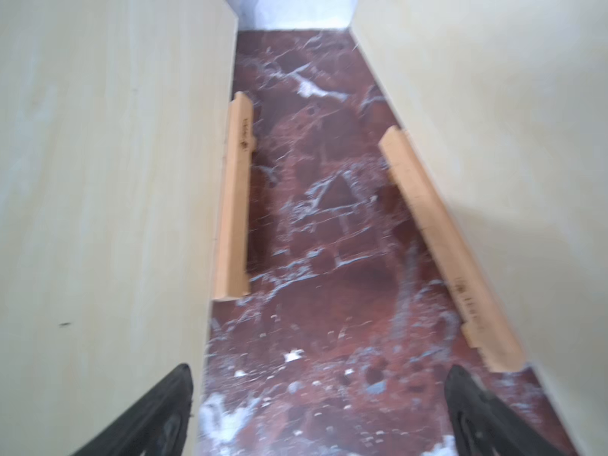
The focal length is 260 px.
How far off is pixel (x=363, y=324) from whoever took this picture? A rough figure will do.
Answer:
I'd say 23 centimeters.
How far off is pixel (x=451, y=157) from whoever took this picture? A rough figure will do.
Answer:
I'd say 19 centimeters.
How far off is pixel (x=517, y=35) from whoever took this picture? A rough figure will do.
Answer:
I'd say 14 centimeters.
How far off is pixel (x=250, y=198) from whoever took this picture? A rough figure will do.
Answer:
I'd say 30 centimeters.
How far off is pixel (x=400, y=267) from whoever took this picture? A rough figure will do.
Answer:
I'd say 24 centimeters.
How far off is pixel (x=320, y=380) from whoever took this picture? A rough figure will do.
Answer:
I'd say 22 centimeters.
